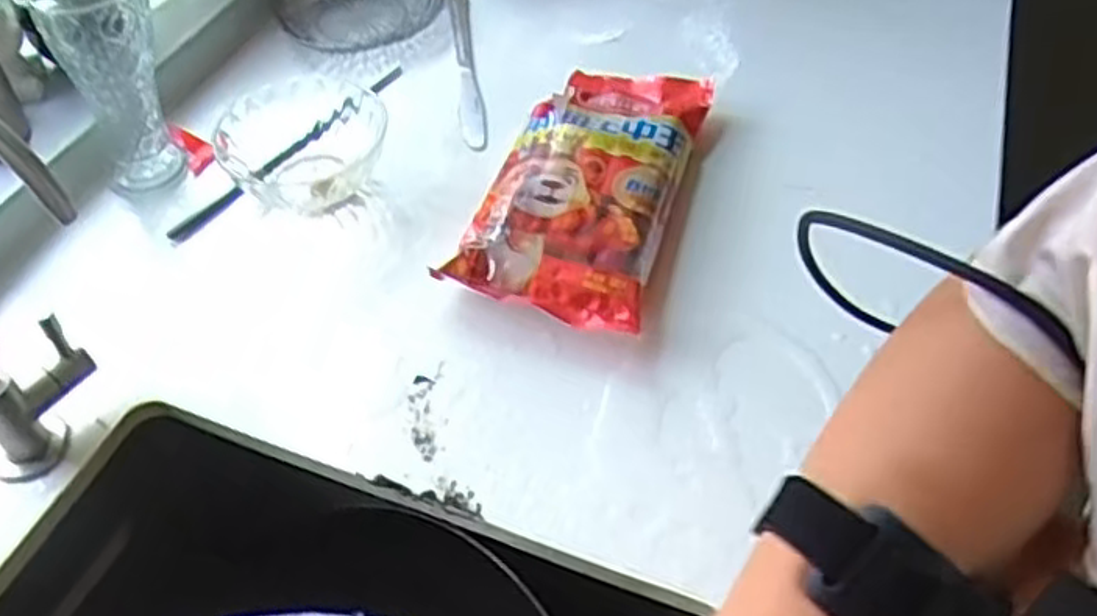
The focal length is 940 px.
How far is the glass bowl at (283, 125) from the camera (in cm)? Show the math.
Opposite edges: (213, 138), (385, 138)
Physical size ≈ 12.0 cm
Size in the image = 385 − 213 = 172 px
Distance = focal length × physical size / size in the image = 940 × 12.0 / 172 = 65.6 cm
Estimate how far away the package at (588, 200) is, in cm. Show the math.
Opposite edges: (661, 75), (579, 329)
Physical size ≈ 17.8 cm
Size in the image = √((661 − 579)² + (329 − 75)²) = 267 px
Distance = focal length × physical size / size in the image = 940 × 17.8 / 267 = 62.7 cm
